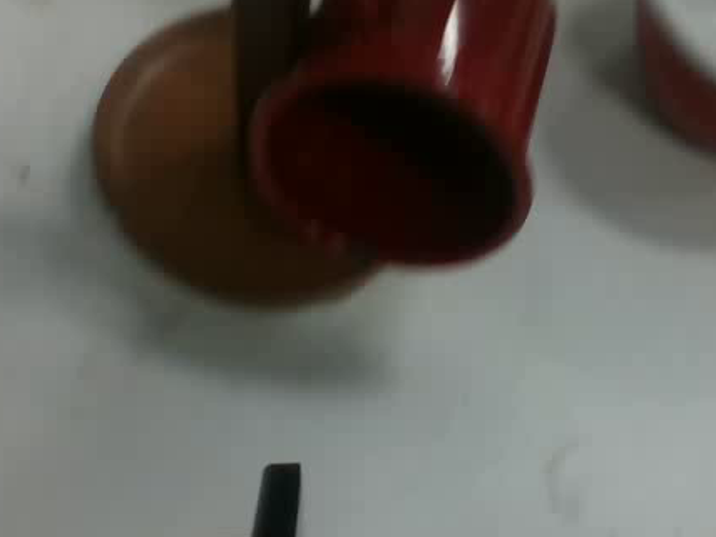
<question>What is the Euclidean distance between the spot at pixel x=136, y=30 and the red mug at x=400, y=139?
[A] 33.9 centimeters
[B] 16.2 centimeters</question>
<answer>B</answer>
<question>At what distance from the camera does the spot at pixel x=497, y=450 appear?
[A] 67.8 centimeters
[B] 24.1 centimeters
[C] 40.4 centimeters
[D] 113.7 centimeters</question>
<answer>C</answer>
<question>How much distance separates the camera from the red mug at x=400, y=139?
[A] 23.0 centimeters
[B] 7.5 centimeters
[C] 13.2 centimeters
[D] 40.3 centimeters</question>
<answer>D</answer>
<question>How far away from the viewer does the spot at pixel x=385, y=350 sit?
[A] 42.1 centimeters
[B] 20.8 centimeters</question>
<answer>A</answer>
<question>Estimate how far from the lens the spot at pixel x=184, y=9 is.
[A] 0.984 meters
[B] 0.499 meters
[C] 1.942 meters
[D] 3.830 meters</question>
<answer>B</answer>
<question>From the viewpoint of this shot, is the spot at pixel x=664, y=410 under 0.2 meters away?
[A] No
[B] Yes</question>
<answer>A</answer>
